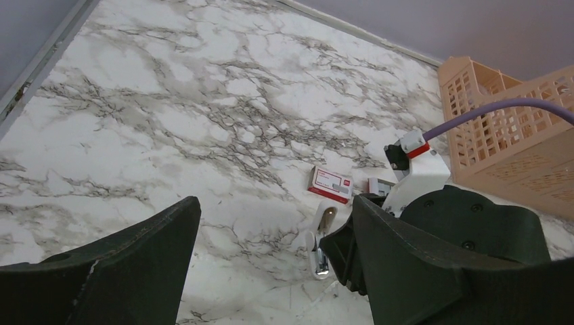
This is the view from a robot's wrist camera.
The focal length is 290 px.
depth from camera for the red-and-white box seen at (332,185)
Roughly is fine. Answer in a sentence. The estimated depth of the red-and-white box from the camera is 46 centimeters.
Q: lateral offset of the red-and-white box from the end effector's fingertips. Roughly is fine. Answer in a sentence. The horizontal offset in the image from the tool tip to the red-and-white box is 8 centimeters right.
